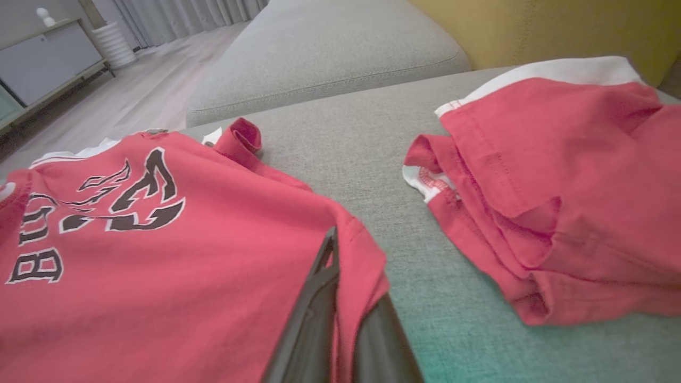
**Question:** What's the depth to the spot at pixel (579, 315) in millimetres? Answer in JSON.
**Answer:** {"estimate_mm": 106}

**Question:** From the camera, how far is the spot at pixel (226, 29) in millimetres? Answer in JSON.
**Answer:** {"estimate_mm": 2726}

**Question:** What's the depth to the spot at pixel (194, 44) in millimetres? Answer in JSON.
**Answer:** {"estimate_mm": 2486}

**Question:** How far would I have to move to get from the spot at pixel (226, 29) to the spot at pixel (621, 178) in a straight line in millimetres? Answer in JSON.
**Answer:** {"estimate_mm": 3511}

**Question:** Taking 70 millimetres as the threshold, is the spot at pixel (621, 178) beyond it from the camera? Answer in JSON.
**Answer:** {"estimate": true}

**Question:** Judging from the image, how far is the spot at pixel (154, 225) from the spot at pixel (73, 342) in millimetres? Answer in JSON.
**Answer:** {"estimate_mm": 72}

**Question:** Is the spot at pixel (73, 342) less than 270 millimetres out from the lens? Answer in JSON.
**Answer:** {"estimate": true}

